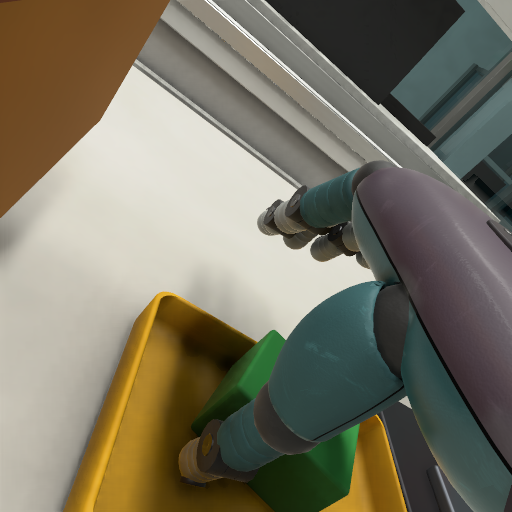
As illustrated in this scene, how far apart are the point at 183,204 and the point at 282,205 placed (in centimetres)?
14.1

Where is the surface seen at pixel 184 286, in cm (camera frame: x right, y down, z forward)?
(-4.2, 1.8, 25.1)

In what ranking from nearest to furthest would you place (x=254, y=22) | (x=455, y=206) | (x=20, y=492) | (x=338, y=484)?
(x=455, y=206)
(x=20, y=492)
(x=338, y=484)
(x=254, y=22)

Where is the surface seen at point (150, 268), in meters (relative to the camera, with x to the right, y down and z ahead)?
(-0.060, 0.007, 0.242)

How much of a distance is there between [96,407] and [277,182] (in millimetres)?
381

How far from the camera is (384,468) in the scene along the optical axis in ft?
0.73

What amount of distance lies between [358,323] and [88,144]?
0.25m

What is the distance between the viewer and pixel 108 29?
97 millimetres

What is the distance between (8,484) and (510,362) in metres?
0.14

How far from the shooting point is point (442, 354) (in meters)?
0.08

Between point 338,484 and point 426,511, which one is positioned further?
point 426,511

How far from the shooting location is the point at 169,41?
536mm

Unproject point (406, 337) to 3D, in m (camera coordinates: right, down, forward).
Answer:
(0.032, 0.017, 0.090)

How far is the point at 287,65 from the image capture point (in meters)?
0.78

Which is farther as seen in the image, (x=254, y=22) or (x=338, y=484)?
(x=254, y=22)

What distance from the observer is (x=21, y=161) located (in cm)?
9.6

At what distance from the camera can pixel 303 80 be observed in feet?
2.60

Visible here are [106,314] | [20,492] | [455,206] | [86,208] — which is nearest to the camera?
[455,206]

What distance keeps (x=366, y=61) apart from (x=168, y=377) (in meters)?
0.96

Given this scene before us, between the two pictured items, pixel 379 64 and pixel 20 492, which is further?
pixel 379 64

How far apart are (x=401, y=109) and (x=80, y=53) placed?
137.6cm

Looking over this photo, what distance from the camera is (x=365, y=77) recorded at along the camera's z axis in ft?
3.23

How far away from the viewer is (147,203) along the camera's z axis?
287 millimetres
